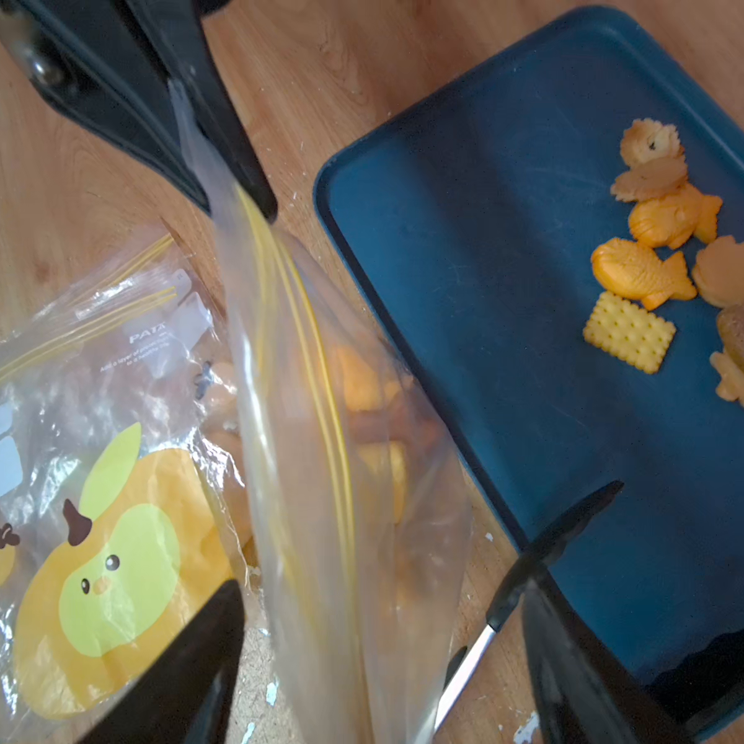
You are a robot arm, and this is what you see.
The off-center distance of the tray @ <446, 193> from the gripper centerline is 41mm right.
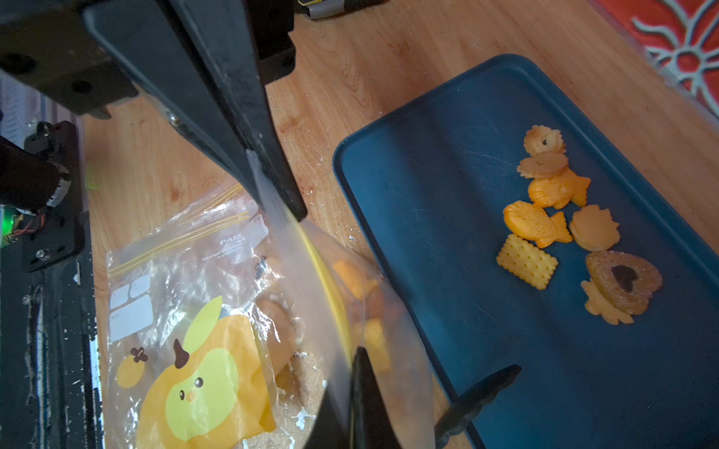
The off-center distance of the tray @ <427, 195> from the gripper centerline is 82mm right.
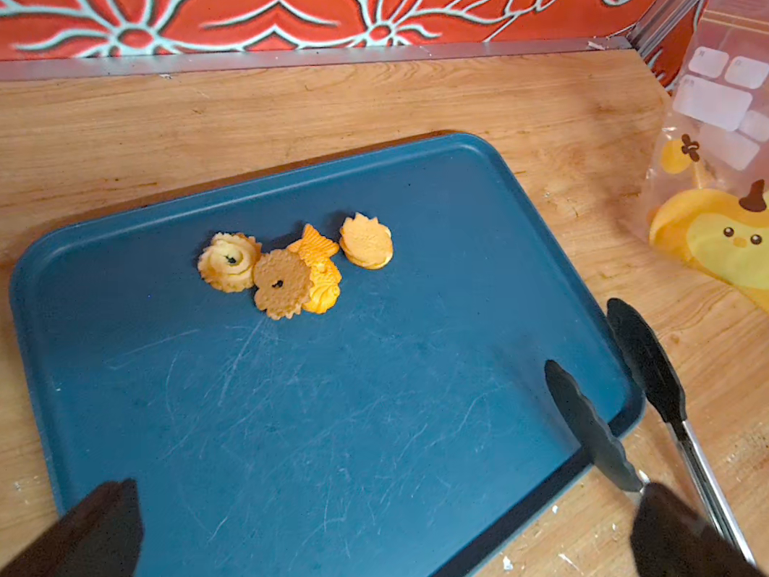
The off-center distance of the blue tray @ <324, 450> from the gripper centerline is 37mm left.
